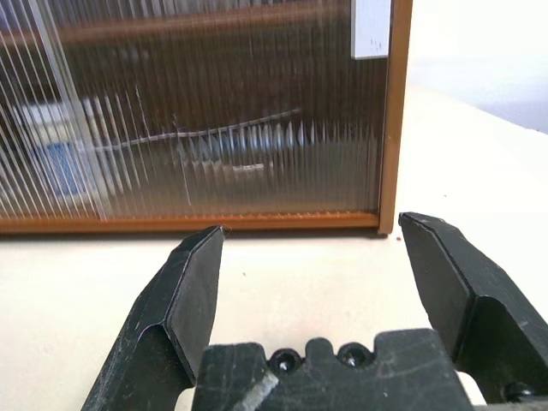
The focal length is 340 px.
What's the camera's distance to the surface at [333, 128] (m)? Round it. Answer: Close to 0.20 metres.
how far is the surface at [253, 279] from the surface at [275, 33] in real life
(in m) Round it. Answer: I'd say 0.14 metres.
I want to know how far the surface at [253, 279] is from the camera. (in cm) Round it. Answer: It's 19 centimetres away.
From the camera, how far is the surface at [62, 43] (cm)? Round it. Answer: Maybe 18 centimetres.
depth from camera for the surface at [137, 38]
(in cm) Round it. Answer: That's 18 centimetres.
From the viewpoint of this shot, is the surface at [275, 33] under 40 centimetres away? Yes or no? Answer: Yes
